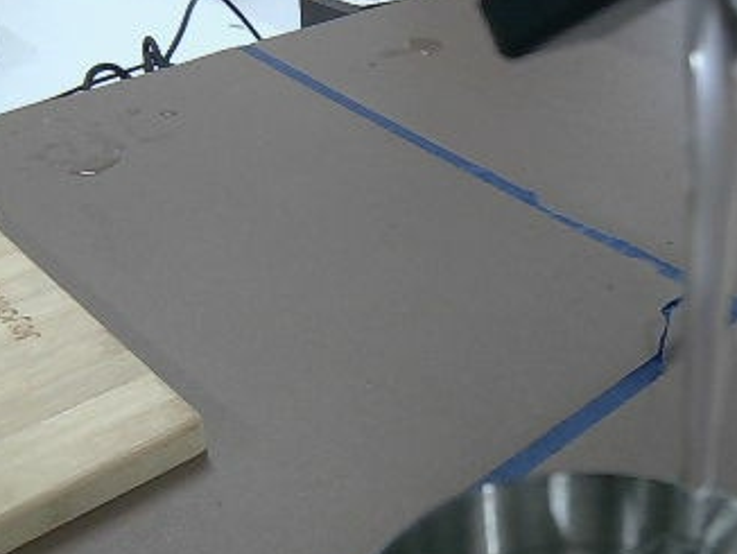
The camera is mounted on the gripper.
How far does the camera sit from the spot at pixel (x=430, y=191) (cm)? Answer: 57.2 cm
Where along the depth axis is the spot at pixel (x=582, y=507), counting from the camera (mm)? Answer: 153 mm
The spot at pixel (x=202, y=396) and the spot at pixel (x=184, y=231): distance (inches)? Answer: 5.1 in
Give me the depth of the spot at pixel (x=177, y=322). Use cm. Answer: 47.6 cm
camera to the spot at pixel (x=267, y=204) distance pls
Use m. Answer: 0.560 m
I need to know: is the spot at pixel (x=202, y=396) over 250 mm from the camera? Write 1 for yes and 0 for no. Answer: 1
